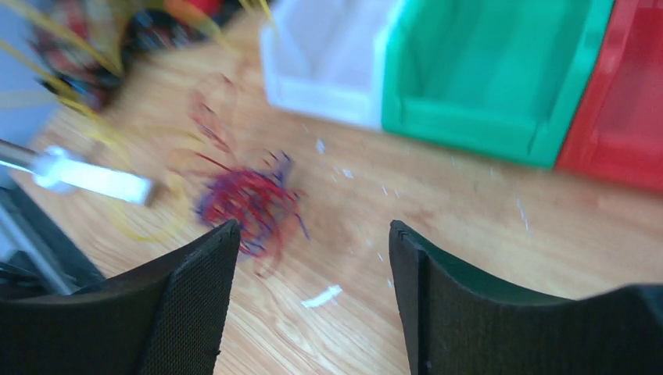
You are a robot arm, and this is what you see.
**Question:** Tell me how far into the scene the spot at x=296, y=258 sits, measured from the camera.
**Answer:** Approximately 287 mm

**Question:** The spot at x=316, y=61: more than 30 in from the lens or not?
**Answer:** Nope

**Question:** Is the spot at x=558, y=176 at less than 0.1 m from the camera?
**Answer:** Nope

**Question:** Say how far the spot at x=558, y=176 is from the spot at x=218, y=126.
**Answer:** Approximately 330 mm

